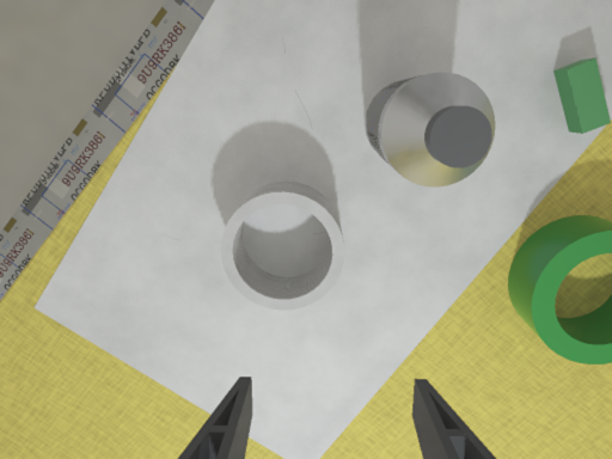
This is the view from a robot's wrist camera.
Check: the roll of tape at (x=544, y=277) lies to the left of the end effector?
No.
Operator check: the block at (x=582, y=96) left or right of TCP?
Easy: right.
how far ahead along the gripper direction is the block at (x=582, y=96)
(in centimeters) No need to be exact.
About 24cm along the axis.
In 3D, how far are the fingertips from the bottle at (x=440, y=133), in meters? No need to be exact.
The gap is 0.14m.
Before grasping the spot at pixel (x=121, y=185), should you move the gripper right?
No.
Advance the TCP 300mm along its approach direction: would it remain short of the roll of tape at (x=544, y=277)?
No.
